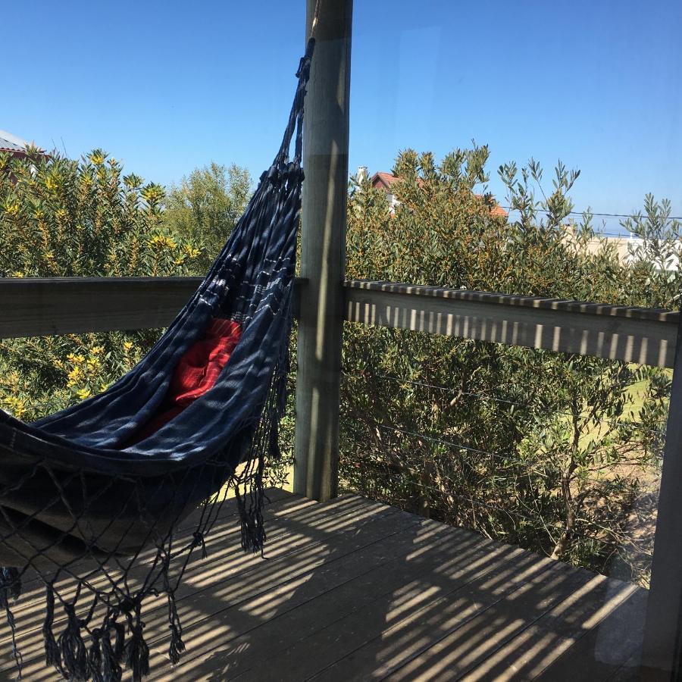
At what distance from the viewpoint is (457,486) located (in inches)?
103

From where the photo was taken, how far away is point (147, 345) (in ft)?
9.30

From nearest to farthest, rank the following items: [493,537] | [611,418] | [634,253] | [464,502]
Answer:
[634,253], [611,418], [493,537], [464,502]

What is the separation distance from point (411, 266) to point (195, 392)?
4.14 ft

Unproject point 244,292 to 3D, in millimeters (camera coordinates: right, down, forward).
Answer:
(-252, -125, 1878)

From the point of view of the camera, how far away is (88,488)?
1.11 meters

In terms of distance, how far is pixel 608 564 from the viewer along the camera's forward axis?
1.69 m

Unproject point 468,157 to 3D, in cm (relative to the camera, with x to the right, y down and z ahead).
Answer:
(42, -60, 236)

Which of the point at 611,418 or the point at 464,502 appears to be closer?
the point at 611,418

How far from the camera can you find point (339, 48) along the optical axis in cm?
214

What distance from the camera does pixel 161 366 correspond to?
1702 mm

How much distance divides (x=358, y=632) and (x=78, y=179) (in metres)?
1.76

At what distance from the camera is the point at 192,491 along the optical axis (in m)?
1.32

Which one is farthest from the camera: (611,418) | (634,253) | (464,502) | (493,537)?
(464,502)

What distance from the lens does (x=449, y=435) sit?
2750 millimetres

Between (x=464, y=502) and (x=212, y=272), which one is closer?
(x=212, y=272)

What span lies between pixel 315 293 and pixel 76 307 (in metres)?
0.82

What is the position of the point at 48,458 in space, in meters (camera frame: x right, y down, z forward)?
(-0.41, 0.16, 1.00)

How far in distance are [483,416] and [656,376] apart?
4.65 feet

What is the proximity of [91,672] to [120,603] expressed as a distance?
12 cm

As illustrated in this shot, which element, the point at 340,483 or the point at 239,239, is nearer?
the point at 239,239

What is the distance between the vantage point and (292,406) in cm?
303

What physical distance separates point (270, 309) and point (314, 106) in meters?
0.76
